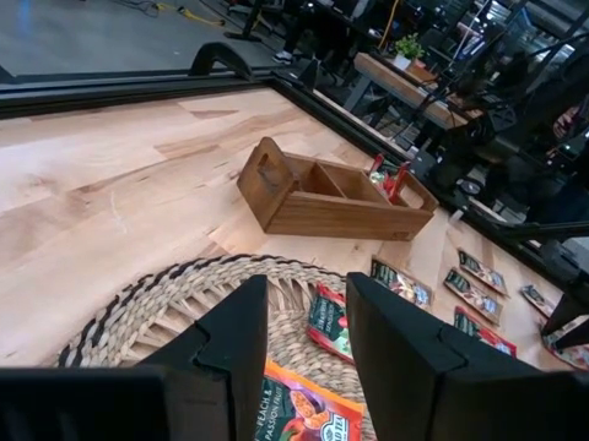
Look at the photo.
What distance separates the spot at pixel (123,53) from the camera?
Somewhere near 271.1 cm.

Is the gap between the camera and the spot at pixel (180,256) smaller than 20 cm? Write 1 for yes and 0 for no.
0

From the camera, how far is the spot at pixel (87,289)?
23.7 cm from the camera.

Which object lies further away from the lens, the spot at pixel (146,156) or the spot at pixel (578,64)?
The spot at pixel (578,64) is further.

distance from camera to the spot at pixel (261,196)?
40.2 cm, roughly.

